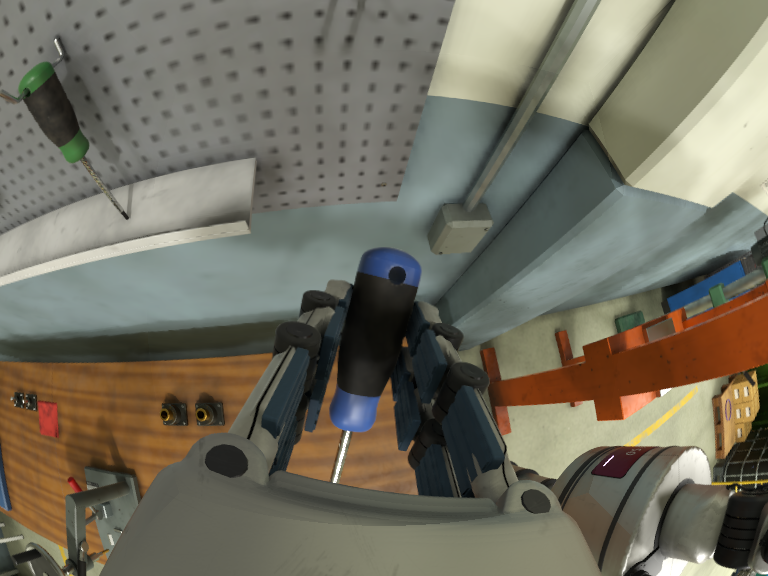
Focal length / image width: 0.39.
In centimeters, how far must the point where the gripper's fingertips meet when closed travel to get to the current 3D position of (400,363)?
1.9

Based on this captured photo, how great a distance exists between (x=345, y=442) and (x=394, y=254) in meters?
0.110

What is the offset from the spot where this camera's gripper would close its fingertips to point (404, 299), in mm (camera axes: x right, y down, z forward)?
(16, -24, 2)

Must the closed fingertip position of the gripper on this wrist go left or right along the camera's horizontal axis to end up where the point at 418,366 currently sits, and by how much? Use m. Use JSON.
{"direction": "right", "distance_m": 0.020}

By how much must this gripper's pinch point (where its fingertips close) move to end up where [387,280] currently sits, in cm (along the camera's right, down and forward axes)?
(0.8, -3.4, -0.2)

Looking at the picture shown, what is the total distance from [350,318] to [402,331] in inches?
1.05

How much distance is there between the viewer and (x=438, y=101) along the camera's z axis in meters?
0.289

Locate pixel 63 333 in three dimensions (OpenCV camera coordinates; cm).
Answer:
(-127.5, 18.1, 70.7)

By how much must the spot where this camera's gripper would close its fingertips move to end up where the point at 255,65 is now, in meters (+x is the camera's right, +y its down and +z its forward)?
(-0.103, -0.219, 0.047)

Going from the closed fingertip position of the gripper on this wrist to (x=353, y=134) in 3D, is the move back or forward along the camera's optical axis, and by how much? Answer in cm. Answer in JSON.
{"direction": "forward", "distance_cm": 15.0}

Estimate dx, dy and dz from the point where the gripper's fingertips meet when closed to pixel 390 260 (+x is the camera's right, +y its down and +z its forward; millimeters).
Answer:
(9, -43, -2)

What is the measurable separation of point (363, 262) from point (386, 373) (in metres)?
0.057

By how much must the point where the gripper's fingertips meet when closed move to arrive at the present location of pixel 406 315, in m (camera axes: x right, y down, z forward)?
(0.017, -0.016, 0.004)

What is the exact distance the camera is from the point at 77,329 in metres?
0.700

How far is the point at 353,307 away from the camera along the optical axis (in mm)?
149

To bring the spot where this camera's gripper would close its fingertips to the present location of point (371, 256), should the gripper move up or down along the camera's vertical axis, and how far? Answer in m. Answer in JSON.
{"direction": "up", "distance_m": 0.045}

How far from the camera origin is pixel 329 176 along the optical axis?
35.3 centimetres

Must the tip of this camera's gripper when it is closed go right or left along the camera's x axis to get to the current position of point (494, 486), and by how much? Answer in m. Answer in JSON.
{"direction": "right", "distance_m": 0.032}

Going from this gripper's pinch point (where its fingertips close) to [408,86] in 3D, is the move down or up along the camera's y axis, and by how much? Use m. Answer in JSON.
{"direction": "up", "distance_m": 0.223}

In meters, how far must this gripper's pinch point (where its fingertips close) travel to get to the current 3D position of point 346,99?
0.237
